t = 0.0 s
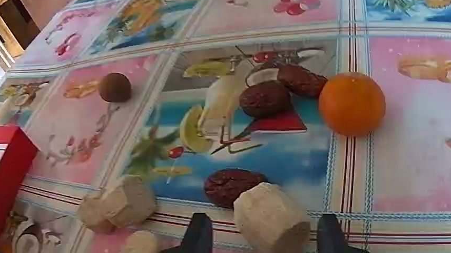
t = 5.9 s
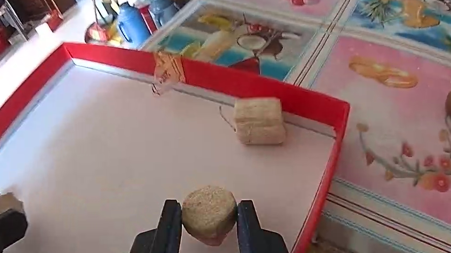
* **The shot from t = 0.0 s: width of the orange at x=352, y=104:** 3.3 cm
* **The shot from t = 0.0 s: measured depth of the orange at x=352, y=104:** 14.6 cm
